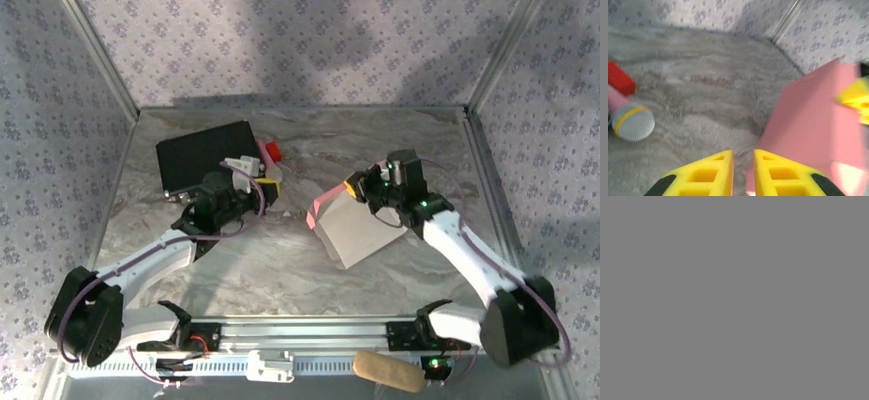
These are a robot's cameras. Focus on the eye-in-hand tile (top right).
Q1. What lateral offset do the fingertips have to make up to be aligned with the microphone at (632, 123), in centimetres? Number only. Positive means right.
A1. -15.1

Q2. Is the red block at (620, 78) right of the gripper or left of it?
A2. left

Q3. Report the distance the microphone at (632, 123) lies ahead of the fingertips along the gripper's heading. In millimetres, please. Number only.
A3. 111

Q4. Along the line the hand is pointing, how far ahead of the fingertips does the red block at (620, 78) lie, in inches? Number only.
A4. 7.2

